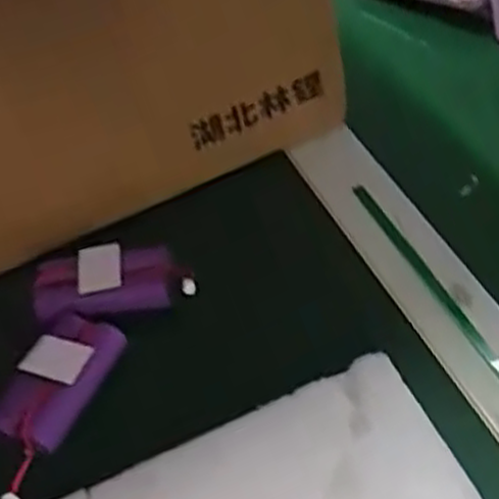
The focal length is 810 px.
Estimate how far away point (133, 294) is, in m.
0.400
